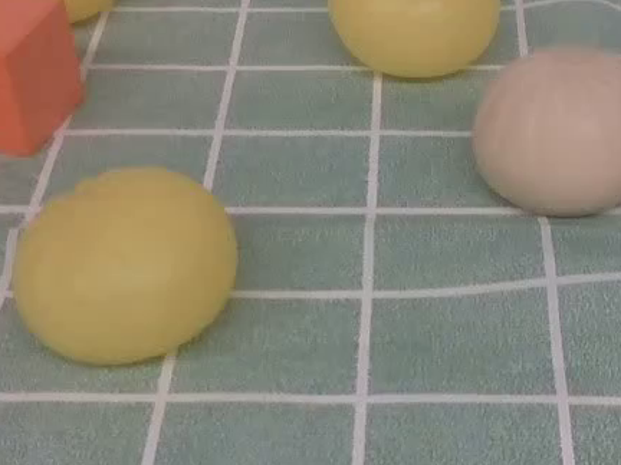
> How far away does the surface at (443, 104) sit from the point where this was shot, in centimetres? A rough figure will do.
Roughly 41 centimetres.
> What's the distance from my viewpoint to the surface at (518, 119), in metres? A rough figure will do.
About 0.36 metres.
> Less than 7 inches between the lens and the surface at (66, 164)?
no
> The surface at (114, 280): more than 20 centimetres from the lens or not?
yes
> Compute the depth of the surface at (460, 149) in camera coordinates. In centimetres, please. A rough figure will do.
The camera is 39 centimetres from the surface at (460, 149).
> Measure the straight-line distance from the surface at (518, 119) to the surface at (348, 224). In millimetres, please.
Best guess: 55 millimetres.
